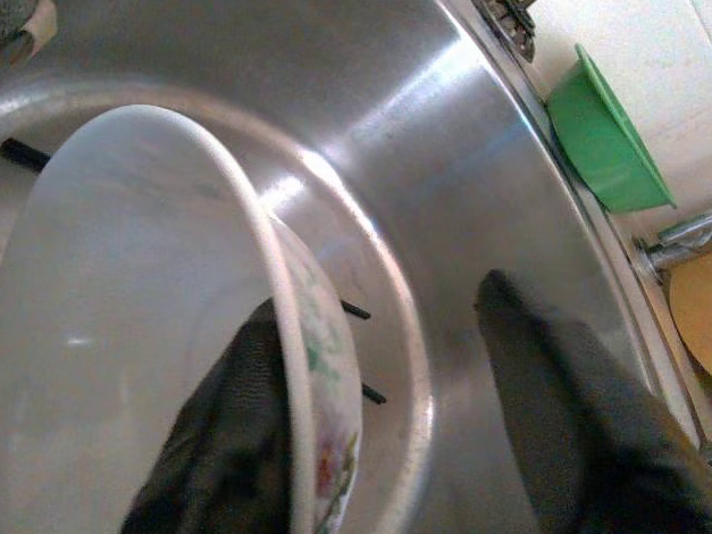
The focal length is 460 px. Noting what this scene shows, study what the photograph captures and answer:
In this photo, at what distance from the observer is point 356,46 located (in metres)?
0.300

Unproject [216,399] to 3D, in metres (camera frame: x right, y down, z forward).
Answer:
(-0.019, 0.018, 0.064)

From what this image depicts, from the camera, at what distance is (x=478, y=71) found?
0.315 m

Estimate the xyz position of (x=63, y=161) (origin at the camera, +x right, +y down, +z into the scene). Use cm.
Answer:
(-7.0, -2.5, 10.9)

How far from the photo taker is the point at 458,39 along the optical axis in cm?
30.7

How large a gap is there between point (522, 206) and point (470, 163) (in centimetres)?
4.9

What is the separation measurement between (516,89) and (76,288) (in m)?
0.310

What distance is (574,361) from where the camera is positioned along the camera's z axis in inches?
2.57

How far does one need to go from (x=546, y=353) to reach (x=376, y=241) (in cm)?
30.8

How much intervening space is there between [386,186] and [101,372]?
25.5 centimetres

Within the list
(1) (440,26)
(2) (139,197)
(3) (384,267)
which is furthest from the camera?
(3) (384,267)

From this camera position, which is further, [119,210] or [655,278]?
[655,278]

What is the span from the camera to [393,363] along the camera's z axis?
0.352 metres

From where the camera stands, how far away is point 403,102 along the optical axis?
0.324 metres

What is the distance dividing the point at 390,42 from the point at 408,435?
272 mm

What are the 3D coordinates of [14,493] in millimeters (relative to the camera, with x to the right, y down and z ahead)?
(-99, 65, 135)

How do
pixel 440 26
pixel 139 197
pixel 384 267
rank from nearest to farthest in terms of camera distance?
1. pixel 139 197
2. pixel 440 26
3. pixel 384 267

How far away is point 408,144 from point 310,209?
0.087 m

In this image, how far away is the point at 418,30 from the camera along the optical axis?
11.86 inches

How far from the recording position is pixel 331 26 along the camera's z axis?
0.945 feet

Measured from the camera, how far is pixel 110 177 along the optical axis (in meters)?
0.114

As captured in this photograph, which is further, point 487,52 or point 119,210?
point 487,52
